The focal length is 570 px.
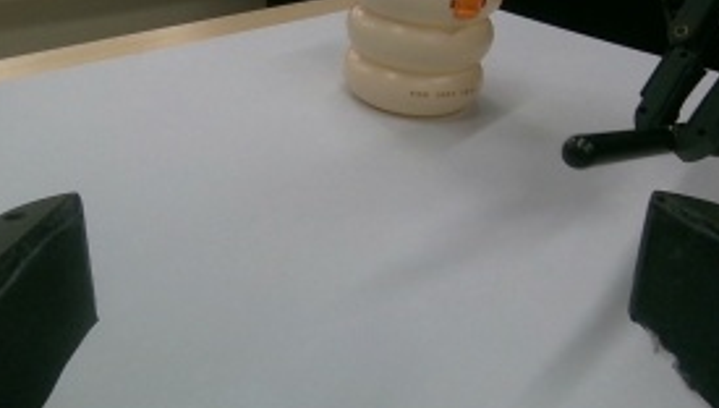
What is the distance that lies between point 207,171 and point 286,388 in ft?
0.49

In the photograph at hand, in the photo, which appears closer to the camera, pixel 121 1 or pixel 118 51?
pixel 118 51

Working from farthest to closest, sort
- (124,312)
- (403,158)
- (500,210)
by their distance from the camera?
(403,158) > (500,210) > (124,312)

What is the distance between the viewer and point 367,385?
209 millimetres

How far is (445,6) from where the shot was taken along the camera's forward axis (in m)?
0.35

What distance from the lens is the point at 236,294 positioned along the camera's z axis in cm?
23.7

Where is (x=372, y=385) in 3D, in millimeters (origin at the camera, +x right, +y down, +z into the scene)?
(4, 66, 210)

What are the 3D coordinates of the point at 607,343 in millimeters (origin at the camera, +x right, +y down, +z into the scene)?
(99, 56, 242)

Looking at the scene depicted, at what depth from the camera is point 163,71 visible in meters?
0.42

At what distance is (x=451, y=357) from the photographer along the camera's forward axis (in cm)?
22.6

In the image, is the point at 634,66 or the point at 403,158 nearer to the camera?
the point at 403,158

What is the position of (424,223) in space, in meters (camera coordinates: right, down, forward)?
(0.032, 0.010, 0.295)

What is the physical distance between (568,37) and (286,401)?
0.51 metres

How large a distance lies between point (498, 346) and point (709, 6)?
0.16 m

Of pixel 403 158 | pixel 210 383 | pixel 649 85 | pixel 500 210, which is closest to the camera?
pixel 210 383

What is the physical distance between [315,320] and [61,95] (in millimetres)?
263

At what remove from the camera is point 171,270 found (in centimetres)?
24.4

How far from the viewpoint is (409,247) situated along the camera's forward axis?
27.9cm

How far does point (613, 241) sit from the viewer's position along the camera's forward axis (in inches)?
11.90

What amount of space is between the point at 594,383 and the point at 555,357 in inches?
0.62

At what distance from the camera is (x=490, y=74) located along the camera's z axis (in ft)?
1.57

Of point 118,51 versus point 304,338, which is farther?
point 118,51

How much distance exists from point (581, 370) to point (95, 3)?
1.58 meters
